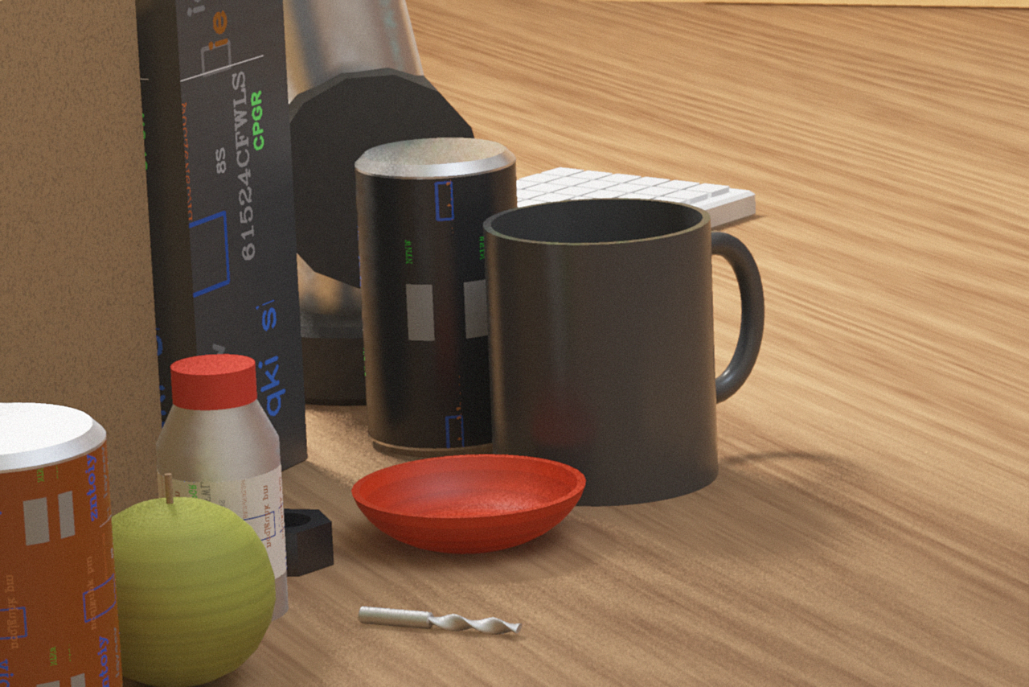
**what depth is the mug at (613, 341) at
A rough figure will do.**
That's 1.6 m.

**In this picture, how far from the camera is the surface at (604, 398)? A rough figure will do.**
About 1.6 m.

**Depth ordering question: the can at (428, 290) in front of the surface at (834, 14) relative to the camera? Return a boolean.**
True

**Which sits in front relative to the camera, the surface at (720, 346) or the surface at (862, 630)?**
The surface at (862, 630) is closer to the camera.

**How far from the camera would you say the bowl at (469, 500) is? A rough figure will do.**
Depth: 1.6 m.

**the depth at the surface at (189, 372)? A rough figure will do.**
1.4 m.

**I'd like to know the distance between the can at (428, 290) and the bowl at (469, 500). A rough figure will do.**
Looks like 0.1 m.

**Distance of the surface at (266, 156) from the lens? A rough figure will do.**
Roughly 1.6 m.

